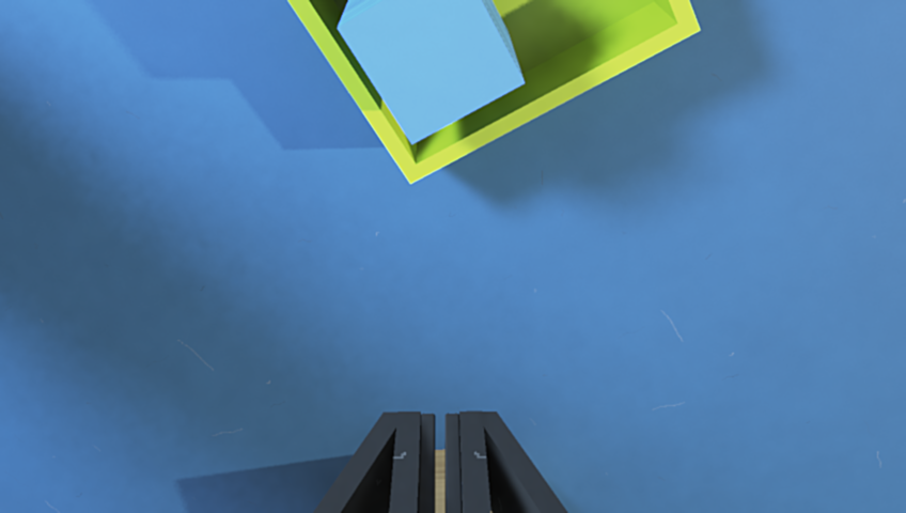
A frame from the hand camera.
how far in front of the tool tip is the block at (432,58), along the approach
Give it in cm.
14.3 cm ahead.
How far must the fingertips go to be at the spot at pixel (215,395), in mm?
roughly 290 mm
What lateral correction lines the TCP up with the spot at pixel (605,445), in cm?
Close to 8.2 cm to the right.
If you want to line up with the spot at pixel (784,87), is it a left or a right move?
The spot at pixel (784,87)? right.
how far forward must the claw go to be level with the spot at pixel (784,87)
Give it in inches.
8.0 in from the fingertips.
